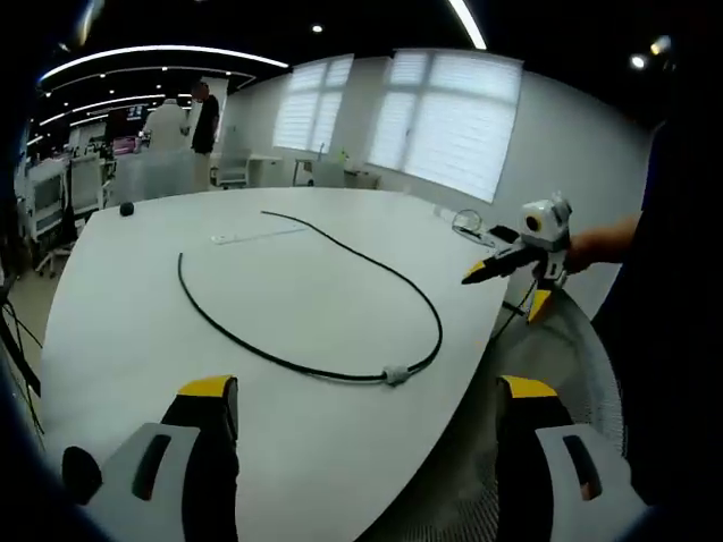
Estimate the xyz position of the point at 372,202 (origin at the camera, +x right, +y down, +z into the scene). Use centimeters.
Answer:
(6.6, -40.4, 137.5)

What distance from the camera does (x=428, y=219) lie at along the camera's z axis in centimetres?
131.9

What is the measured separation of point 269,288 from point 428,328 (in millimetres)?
295

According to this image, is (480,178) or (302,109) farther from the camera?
(302,109)

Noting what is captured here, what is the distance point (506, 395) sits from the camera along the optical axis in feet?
0.255

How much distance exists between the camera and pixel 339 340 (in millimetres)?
340

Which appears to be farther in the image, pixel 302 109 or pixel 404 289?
pixel 302 109

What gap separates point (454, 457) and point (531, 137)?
2681 mm

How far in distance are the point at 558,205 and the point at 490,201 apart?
7.573 ft

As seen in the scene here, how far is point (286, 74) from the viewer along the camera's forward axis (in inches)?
144.06

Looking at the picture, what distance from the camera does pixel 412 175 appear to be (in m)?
2.679

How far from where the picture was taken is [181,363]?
0.723ft

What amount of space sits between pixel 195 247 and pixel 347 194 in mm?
1100

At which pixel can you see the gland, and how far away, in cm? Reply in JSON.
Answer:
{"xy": [395, 374], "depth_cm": 29.2}

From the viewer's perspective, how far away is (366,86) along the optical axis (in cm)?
272.3

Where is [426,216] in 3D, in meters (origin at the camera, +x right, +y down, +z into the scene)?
(0.396, -0.339, 1.415)

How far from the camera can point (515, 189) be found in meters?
1.969

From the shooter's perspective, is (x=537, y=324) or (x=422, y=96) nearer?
(x=537, y=324)
